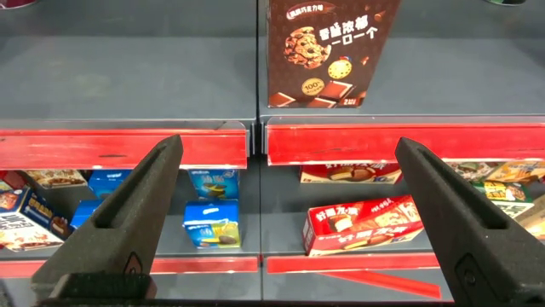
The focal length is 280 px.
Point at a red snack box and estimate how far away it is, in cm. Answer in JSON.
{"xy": [352, 226], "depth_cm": 51.2}
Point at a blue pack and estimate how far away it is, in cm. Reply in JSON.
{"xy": [210, 217], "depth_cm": 50.2}
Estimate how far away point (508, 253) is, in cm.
6.9
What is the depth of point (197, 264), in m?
0.598
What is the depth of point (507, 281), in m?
0.064
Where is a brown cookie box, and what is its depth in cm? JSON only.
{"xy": [347, 25], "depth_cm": 19.9}
